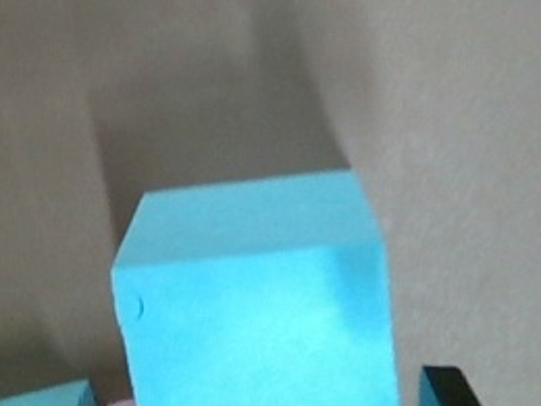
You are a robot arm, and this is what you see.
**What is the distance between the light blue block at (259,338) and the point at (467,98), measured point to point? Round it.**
10 centimetres

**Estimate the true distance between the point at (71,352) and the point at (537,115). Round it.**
15 centimetres

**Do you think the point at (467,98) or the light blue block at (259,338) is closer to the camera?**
The light blue block at (259,338)

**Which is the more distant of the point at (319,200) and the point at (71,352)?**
The point at (71,352)

